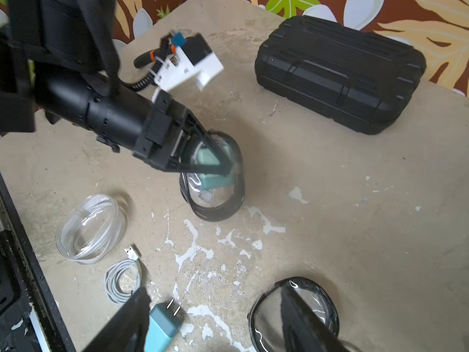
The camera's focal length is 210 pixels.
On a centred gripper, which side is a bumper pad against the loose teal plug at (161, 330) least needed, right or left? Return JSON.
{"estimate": "right"}
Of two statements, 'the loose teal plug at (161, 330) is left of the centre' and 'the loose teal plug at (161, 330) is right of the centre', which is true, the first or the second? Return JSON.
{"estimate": "the first"}
